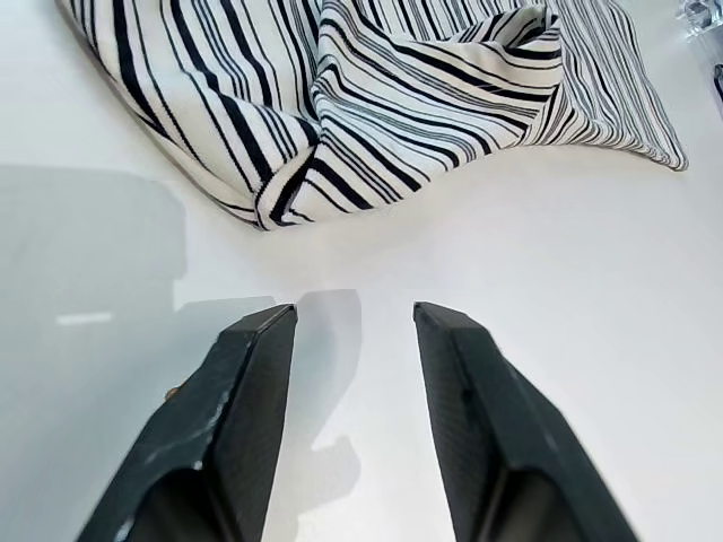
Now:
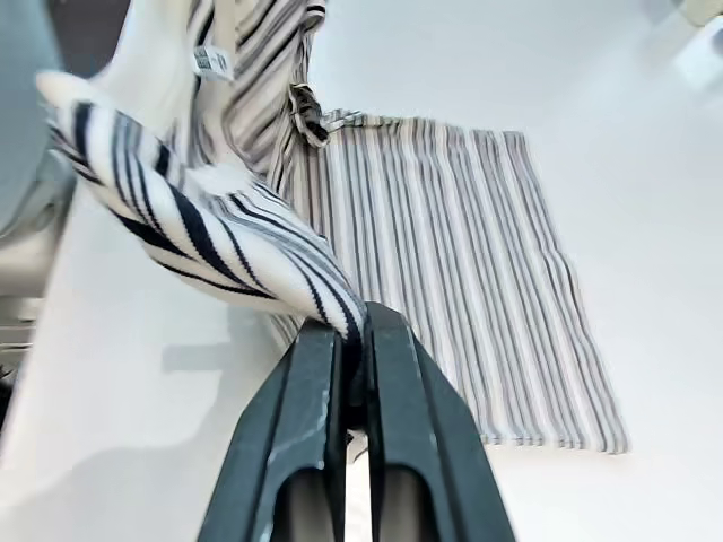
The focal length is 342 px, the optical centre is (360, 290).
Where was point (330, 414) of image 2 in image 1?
on the gripper
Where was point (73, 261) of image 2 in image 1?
out of view
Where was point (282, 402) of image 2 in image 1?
on the gripper
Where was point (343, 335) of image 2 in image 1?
on the gripper
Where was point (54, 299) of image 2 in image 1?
out of view
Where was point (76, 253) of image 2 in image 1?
out of view
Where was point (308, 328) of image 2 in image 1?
on the gripper
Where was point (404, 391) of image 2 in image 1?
on the gripper
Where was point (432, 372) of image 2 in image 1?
on the gripper
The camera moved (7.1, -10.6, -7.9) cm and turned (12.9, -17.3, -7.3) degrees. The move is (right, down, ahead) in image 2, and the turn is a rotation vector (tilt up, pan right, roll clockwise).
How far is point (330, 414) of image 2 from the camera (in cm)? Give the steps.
Match in image 1: it moves with the camera, so can't triangulate
Depth by eye ≈ 6.0 cm
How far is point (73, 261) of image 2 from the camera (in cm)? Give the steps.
Match in image 1: out of view, so can't triangulate
Depth by eye ≈ 22.5 cm
